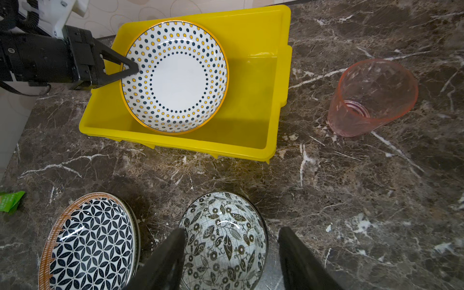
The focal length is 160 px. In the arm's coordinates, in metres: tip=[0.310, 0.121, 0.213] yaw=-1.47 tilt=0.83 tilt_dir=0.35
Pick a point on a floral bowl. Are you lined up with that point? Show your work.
Floral bowl: pixel (223, 241)
Where the gripper would land if it went straight down: (255, 218)
Offset right in the image ≈ -0.054 m
Offset up in the image ≈ -0.034 m
Image right, in the arm's axes = (cos(yaw), sin(yaw)) = (cos(-1.47), sin(-1.47)) = (0.101, -0.995)
Image up, in the arm's axes = (-sin(yaw), cos(yaw)) = (0.995, 0.101)
Move = offset right × image right + offset up × image up = -0.054 × (0.101, -0.995) + (-0.034) × (0.995, 0.101) = (-0.039, 0.050) m
Goal = tip + move = (0.310, 0.121) + (-0.039, 0.050) = (0.271, 0.171) m
Length of the move = √((-0.039)² + 0.050²) = 0.063 m
Lined up (within 0.02 m)? 0.063 ≥ 0.02, so no
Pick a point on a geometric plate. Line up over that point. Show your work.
Geometric plate: pixel (88, 241)
Where the gripper would land if it went straight down: (255, 218)
Offset right in the image ≈ -0.351 m
Offset up in the image ≈ -0.051 m
Image right, in the arm's axes = (cos(yaw), sin(yaw)) = (cos(-1.47), sin(-1.47)) = (0.101, -0.995)
Image up, in the arm's axes = (-sin(yaw), cos(yaw)) = (0.995, 0.101)
Move = offset right × image right + offset up × image up = -0.351 × (0.101, -0.995) + (-0.051) × (0.995, 0.101) = (-0.086, 0.344) m
Goal = tip + move = (0.310, 0.121) + (-0.086, 0.344) = (0.224, 0.465) m
Length of the move = √((-0.086)² + 0.344²) = 0.355 m
Lined up before the move (within 0.02 m)? 0.355 ≥ 0.02, so no
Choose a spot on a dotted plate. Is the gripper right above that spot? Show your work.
Dotted plate: pixel (175, 75)
Where the gripper would land if it went straight down: (255, 218)
Offset right in the image ≈ -0.149 m
Offset up in the image ≈ 0.245 m
Image right, in the arm's axes = (cos(yaw), sin(yaw)) = (cos(-1.47), sin(-1.47)) = (0.101, -0.995)
Image up, in the arm's axes = (-sin(yaw), cos(yaw)) = (0.995, 0.101)
Move = offset right × image right + offset up × image up = -0.149 × (0.101, -0.995) + 0.245 × (0.995, 0.101) = (0.229, 0.173) m
Goal = tip + move = (0.310, 0.121) + (0.229, 0.173) = (0.539, 0.294) m
Length of the move = √(0.229² + 0.173²) = 0.287 m
Lined up (within 0.02 m)? 0.287 ≥ 0.02, so no
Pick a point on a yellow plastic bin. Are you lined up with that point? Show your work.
Yellow plastic bin: pixel (250, 105)
Where the gripper would land if it went straight down: (255, 218)
Offset right in the image ≈ -0.007 m
Offset up in the image ≈ 0.195 m
Image right, in the arm's axes = (cos(yaw), sin(yaw)) = (cos(-1.47), sin(-1.47)) = (0.101, -0.995)
Image up, in the arm's axes = (-sin(yaw), cos(yaw)) = (0.995, 0.101)
Move = offset right × image right + offset up × image up = -0.007 × (0.101, -0.995) + 0.195 × (0.995, 0.101) = (0.193, 0.027) m
Goal = tip + move = (0.310, 0.121) + (0.193, 0.027) = (0.503, 0.148) m
Length of the move = √(0.193² + 0.027²) = 0.195 m
Lined up (within 0.02 m)? 0.195 ≥ 0.02, so no
